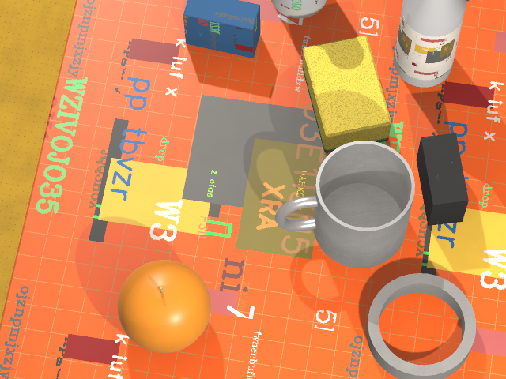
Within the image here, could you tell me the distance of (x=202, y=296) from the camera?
1.39 metres

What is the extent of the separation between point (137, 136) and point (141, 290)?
0.647ft

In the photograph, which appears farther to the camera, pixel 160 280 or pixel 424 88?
pixel 424 88

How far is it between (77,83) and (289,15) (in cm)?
21.7

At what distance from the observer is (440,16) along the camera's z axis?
56.06 inches

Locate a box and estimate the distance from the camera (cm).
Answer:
[223, 25], 150.6 cm

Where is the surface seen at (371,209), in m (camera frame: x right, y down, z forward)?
(0.110, 0.019, 1.484)

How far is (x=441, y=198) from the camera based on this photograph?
1.44 metres

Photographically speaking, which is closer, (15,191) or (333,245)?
(333,245)

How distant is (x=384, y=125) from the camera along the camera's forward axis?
148.2 cm

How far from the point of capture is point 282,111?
5.018 ft

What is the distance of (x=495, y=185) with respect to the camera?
1.50 metres

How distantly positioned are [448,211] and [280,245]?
0.16 meters

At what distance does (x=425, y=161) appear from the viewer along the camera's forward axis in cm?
145.2

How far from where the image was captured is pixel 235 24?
4.927ft

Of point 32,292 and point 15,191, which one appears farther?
point 15,191

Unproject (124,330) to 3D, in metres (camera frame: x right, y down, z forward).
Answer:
(-0.113, 0.124, 1.405)

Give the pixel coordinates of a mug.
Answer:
(360, 200)

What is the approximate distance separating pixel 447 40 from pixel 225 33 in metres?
0.21
